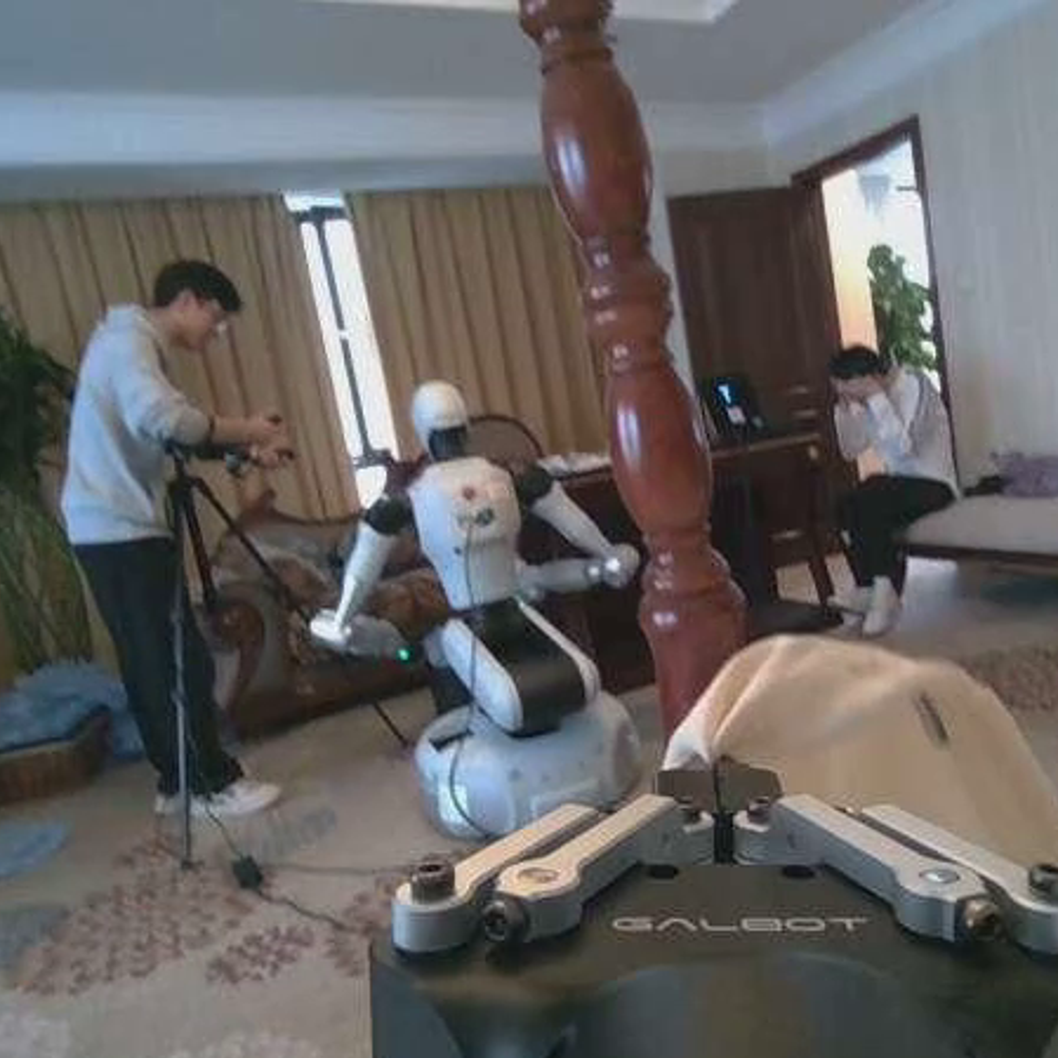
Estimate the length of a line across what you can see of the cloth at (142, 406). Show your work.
Actual size ≈ 60.1 cm
Edge pixels: (126, 540), (153, 327)
Size in pixels = √((153 − 126)² + (540 − 327)²) = 215 px
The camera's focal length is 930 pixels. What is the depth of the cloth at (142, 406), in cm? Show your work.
Depth = focal length × actual size ÷ size in pixels = 930 × 60.1 ÷ 215 = 260.0 cm
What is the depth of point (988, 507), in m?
3.616
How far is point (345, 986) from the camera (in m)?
1.744
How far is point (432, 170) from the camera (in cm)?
446.5
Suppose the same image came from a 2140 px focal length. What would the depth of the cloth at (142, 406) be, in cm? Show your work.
Depth = focal length × actual size ÷ size in pixels = 2140 × 60.1 ÷ 215 = 598.2 cm
